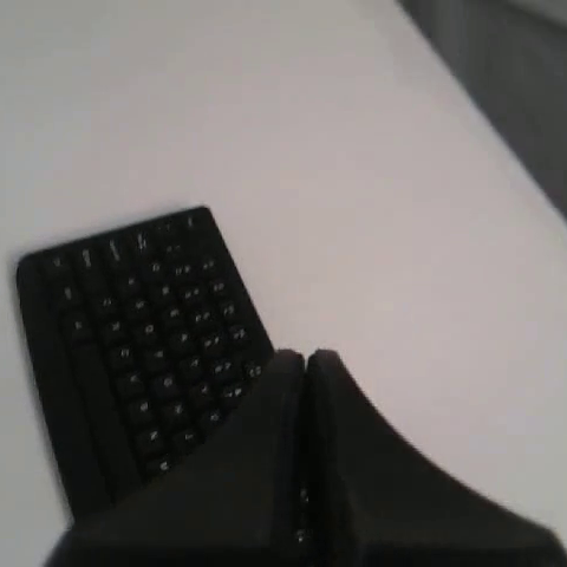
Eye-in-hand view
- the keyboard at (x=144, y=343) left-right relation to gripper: Left.
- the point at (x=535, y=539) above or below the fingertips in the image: Below.
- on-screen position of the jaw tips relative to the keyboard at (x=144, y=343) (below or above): Below.
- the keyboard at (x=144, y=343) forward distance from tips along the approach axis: 9.6 inches.
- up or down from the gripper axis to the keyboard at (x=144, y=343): Down.
